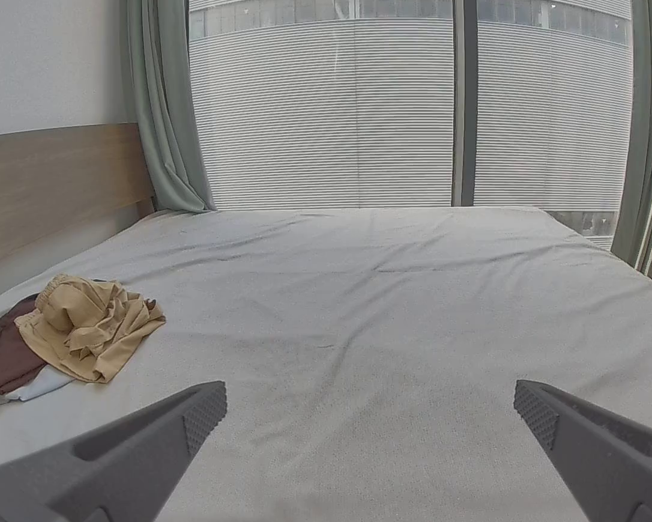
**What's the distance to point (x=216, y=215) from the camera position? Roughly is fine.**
roughly 146 cm

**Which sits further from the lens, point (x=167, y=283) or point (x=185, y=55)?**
point (x=185, y=55)

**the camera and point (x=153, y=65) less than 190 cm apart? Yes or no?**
yes

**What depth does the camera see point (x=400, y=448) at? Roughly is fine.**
roughly 35 cm

